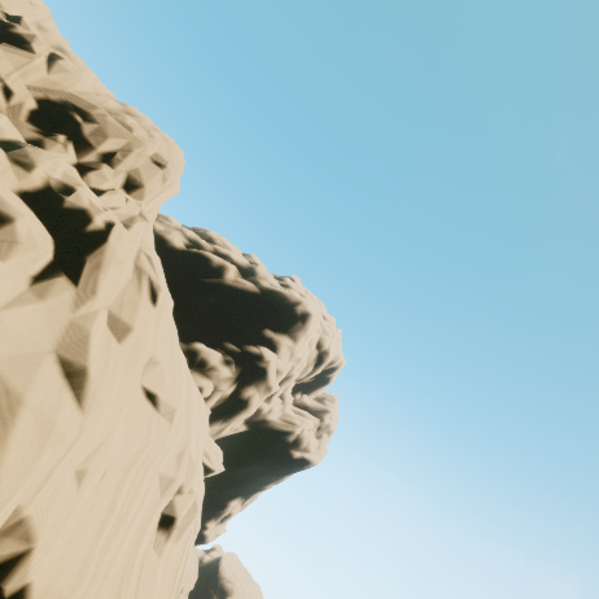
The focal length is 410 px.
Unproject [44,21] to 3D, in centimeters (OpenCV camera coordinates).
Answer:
(-1583, -1718, 2338)

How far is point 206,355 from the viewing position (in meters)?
26.5

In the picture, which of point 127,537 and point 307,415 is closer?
point 127,537

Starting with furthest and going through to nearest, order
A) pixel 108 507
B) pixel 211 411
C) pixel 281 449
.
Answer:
pixel 281 449 → pixel 211 411 → pixel 108 507

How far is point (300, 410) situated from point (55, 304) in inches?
1366

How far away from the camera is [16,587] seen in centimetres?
741

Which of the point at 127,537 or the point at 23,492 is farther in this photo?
the point at 127,537

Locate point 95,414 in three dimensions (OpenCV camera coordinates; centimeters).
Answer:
(-410, 224, 828)

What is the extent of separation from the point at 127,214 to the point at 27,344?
8028mm

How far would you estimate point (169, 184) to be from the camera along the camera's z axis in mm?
19496

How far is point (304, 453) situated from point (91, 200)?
1285 inches

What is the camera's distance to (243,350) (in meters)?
29.5

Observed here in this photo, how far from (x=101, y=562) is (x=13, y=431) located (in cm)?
471

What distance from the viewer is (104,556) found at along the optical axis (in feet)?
32.0

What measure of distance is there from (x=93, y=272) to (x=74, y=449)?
4.48 meters

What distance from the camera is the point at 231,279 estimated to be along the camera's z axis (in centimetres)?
3106

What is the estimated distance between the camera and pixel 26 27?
18206 millimetres

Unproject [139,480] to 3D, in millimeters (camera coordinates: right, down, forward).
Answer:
(-4085, 4488, 10695)

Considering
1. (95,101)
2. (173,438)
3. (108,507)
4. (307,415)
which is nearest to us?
(108,507)

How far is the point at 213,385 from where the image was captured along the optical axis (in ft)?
86.6

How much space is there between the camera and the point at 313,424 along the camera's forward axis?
40.4 meters

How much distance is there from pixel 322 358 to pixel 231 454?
11.7 metres

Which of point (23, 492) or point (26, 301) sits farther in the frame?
point (26, 301)
